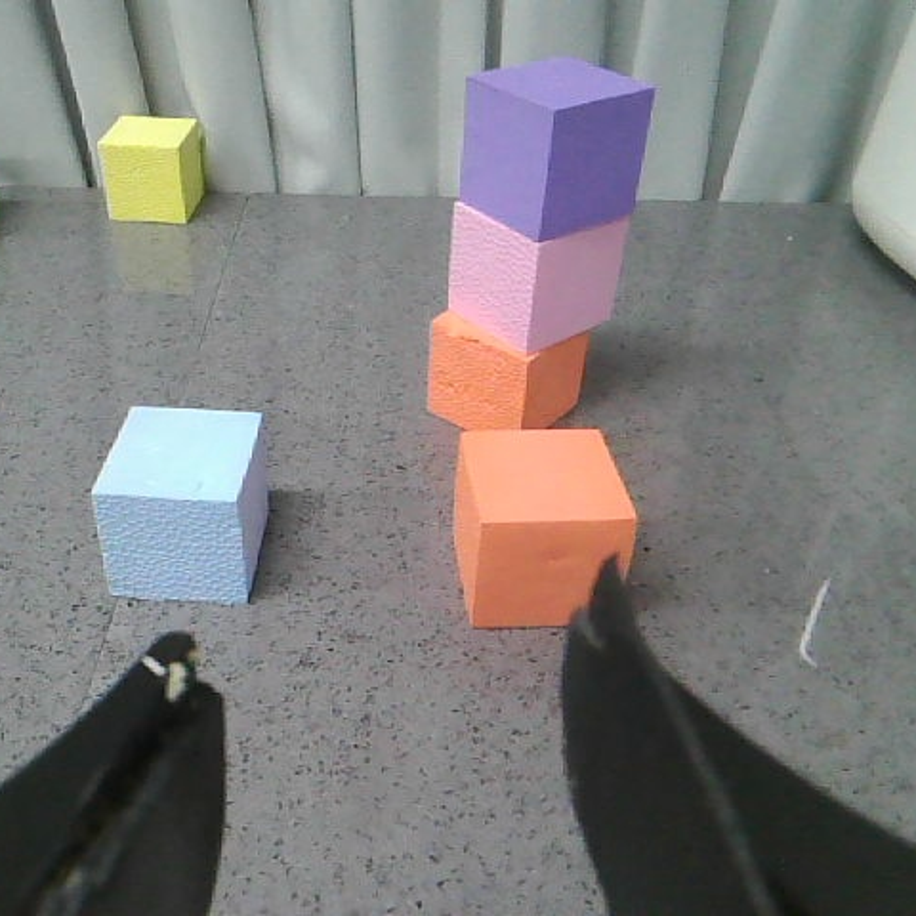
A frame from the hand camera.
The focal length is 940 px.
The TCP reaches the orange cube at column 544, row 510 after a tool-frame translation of 7 centimeters to the right, 9 centimeters down and 24 centimeters forward.
